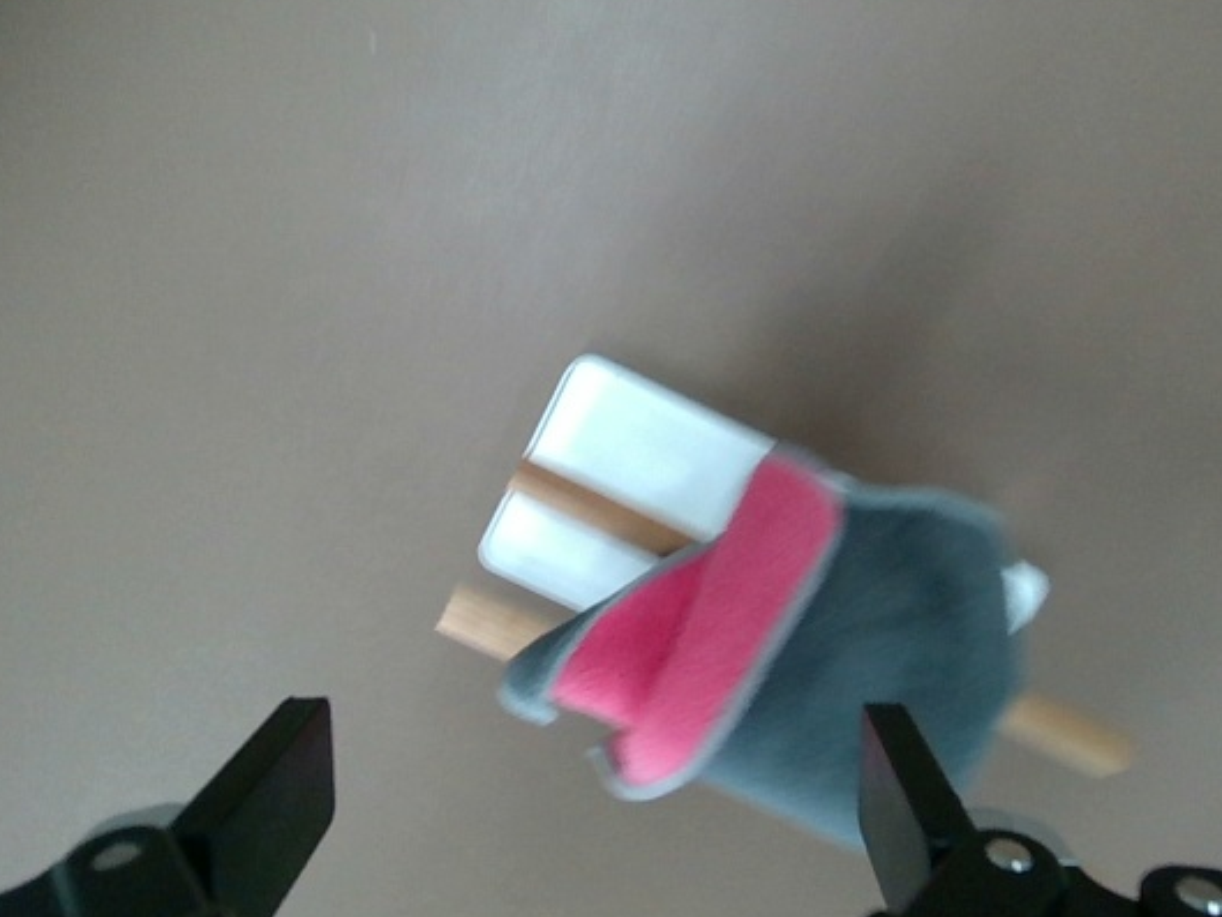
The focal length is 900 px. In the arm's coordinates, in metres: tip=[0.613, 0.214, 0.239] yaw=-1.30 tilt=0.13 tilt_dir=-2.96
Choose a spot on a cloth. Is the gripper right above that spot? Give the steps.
Cloth: pixel (842, 597)
Going straight down, the gripper lands at: (638, 413)
Offset right in the image: about 0.069 m
Offset up in the image: about -0.038 m
Image right, in the arm's axes = (cos(yaw), sin(yaw)) = (cos(-1.30), sin(-1.30)) = (0.267, -0.964)
Image up, in the arm's axes = (-sin(yaw), cos(yaw)) = (0.964, 0.267)
Move = offset right * image right + offset up * image up = 0.069 * (0.267, -0.964) + (-0.038) * (0.964, 0.267) = (-0.018, -0.077) m
New position = tip + move = (0.613, 0.214) + (-0.018, -0.077) = (0.595, 0.137) m
Length of the move = sqrt((-0.018)^2 + (-0.077)^2) = 0.079 m
Lined up (within 0.02 m)? 0.079 >= 0.02, so no
